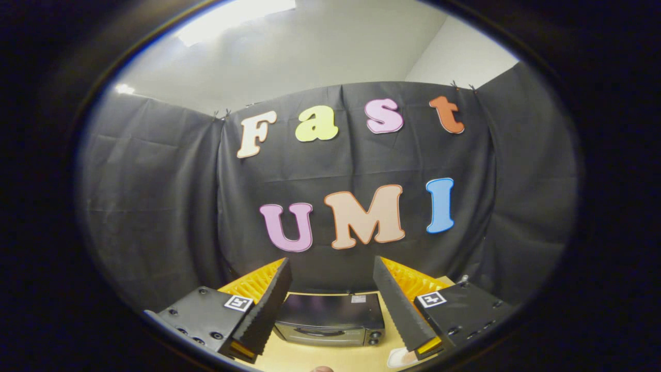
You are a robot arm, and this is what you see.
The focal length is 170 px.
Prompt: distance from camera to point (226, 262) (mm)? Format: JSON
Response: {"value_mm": 864}

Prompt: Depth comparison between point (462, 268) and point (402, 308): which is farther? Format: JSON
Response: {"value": "point (462, 268)"}

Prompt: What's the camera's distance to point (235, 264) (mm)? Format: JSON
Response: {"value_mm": 863}

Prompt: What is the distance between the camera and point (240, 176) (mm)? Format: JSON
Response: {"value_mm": 869}

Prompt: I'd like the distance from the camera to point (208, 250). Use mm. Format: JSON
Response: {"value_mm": 768}

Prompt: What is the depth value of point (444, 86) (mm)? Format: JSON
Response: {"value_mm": 677}

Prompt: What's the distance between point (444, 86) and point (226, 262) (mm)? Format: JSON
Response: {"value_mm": 1917}

